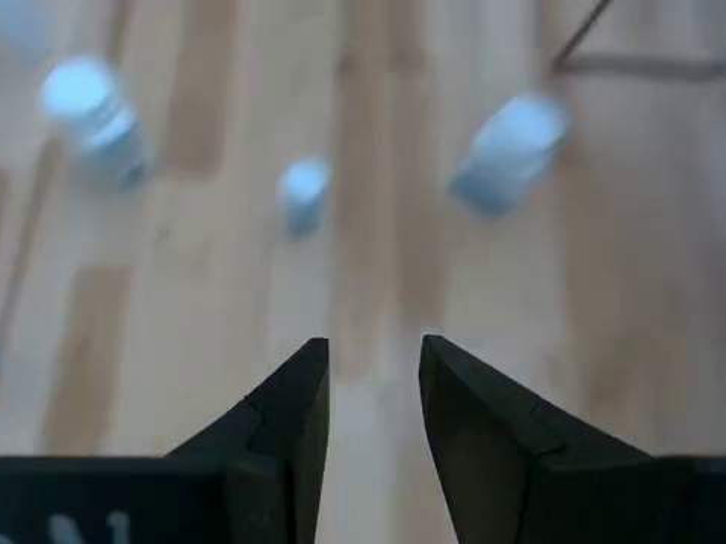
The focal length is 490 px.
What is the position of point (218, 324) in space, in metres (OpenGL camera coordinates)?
(-0.099, -0.036, -0.328)

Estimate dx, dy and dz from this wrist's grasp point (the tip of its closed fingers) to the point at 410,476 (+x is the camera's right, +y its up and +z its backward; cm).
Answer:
(2.7, -11.0, -20.2)

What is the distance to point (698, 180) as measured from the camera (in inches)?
16.56

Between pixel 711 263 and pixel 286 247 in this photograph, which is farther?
pixel 711 263

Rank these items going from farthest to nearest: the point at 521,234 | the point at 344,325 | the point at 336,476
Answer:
the point at 521,234
the point at 344,325
the point at 336,476

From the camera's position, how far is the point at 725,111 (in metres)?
0.450

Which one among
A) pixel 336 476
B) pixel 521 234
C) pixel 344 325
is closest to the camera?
pixel 336 476

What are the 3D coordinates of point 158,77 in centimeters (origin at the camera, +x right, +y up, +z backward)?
(-16.7, 15.9, -39.0)

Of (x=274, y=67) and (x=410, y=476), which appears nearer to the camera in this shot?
(x=410, y=476)

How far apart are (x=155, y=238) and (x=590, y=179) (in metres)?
0.342

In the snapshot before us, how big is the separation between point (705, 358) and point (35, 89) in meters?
0.546

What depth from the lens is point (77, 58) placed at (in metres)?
0.386

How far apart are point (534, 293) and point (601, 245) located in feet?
0.233

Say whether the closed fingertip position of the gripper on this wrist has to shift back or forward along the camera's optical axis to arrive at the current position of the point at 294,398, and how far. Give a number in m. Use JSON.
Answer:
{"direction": "back", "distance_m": 0.036}

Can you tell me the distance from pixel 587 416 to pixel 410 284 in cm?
14.8

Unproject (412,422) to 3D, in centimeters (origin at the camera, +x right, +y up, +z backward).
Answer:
(3.2, -9.9, -32.4)

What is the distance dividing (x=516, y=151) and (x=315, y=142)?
15.4 cm

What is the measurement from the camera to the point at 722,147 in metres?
0.436

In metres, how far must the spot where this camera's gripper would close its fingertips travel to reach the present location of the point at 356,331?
0.231

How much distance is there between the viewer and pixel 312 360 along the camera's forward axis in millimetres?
89

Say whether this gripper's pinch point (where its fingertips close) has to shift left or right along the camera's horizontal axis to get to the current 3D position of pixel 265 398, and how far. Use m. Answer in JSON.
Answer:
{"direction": "left", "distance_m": 0.018}

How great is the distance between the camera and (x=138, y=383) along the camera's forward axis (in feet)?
1.010

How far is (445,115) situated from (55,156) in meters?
0.308

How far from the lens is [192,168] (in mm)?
366

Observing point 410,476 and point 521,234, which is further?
point 521,234

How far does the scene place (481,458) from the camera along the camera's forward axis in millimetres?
73

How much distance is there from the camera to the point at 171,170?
36.3cm
